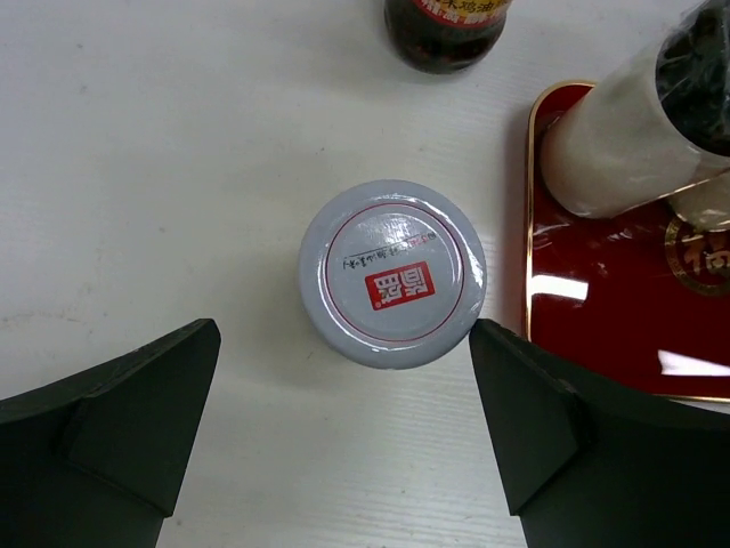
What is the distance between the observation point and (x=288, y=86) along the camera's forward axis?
244 mm

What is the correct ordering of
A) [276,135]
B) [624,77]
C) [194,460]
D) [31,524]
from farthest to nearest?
[276,135] → [194,460] → [624,77] → [31,524]

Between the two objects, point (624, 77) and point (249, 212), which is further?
point (249, 212)

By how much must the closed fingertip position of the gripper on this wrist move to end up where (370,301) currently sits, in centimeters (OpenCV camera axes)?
(0.9, -1.0, -1.0)

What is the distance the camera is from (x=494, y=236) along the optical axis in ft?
0.807

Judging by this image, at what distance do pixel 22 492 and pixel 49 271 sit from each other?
0.627 feet

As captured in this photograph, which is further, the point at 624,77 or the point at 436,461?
the point at 436,461

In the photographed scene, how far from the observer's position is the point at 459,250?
0.477ft

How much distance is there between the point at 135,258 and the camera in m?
0.225

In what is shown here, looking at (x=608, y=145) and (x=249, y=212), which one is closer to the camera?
(x=608, y=145)

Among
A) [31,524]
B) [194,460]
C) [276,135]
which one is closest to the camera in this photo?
[31,524]

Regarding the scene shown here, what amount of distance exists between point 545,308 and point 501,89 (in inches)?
5.08

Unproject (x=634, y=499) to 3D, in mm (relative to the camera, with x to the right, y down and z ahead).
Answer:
(39, 31, 62)

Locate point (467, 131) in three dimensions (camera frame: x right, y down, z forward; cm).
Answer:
(6.3, -8.4, 25.2)

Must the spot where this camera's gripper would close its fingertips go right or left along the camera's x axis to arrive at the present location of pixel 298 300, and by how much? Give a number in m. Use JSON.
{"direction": "left", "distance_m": 0.025}

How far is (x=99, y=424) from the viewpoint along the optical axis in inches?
3.25

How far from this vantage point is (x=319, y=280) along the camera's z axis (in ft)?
0.458

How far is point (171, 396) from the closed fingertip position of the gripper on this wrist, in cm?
5.8

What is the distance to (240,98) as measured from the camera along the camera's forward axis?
24.1 cm

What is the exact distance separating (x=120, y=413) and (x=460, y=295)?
0.329ft

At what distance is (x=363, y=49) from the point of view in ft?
0.825

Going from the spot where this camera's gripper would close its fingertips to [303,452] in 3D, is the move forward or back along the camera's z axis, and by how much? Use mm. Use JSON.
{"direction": "forward", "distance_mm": 73}

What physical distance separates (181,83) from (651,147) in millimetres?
228

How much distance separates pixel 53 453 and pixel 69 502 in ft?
0.035

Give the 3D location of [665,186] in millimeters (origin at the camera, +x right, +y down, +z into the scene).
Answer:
(136, -41, 194)

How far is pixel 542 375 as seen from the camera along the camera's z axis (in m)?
0.093

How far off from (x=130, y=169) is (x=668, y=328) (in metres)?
0.307
